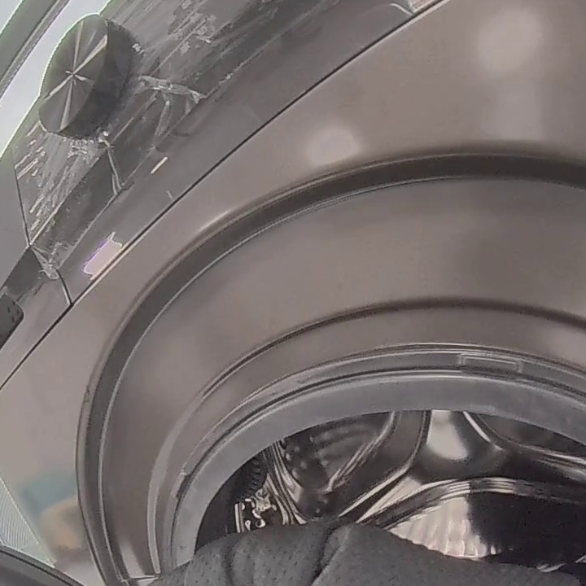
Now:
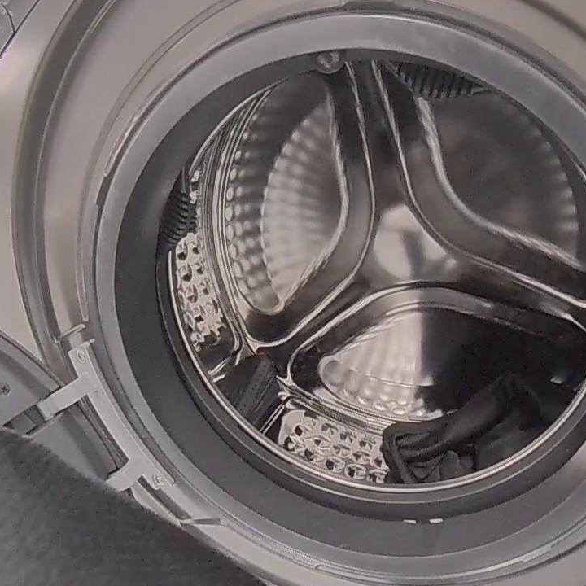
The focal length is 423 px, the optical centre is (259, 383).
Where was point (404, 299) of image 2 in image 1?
[459, 487]
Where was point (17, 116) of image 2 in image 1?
[81, 390]
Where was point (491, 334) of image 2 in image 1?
[544, 508]
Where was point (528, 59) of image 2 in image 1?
out of view
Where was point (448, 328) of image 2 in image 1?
[501, 506]
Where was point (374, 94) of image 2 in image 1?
hidden
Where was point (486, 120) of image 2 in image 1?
hidden
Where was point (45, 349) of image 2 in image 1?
out of view
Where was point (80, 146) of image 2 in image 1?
[152, 431]
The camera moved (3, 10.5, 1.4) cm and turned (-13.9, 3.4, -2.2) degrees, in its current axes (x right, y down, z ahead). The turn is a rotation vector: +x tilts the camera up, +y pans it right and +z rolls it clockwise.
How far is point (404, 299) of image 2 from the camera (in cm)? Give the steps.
Match in image 1: (459, 487)
Lens distortion: too large to triangulate
Estimated depth: about 45.3 cm
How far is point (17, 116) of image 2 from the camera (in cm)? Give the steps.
Match in image 1: (81, 390)
Lens distortion: too large to triangulate
Estimated depth: about 20.9 cm
